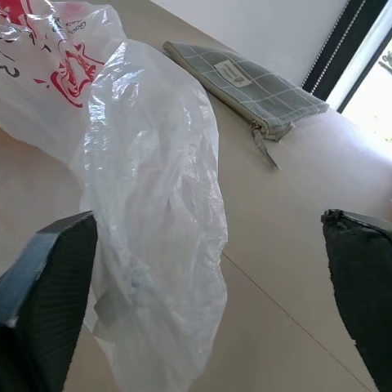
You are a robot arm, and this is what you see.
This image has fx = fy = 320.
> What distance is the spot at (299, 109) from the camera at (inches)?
16.5 in
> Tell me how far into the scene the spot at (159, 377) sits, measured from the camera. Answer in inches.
3.6 in
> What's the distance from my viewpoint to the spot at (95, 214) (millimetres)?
98 mm
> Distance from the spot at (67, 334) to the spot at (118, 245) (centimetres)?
3.0 cm
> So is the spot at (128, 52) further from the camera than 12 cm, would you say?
Yep
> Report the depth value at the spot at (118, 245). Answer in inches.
3.7 in
